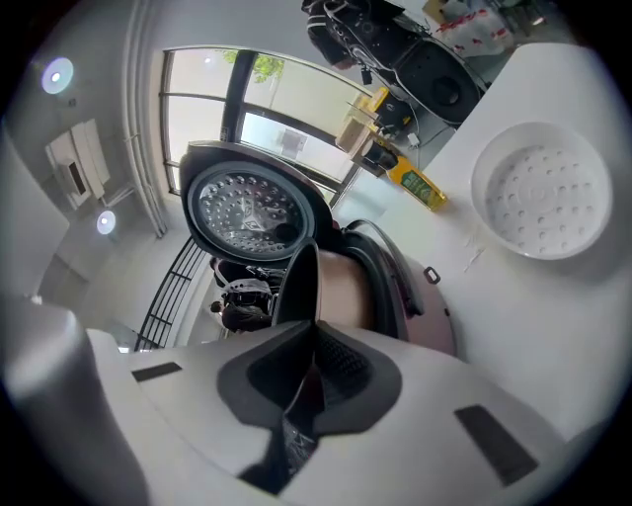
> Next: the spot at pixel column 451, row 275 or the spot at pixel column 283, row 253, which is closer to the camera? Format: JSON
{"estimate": "spot at pixel column 451, row 275"}
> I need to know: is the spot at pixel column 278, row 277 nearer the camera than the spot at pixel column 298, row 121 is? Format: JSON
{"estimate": true}
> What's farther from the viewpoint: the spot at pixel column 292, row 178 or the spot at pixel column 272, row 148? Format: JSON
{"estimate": "spot at pixel column 272, row 148"}
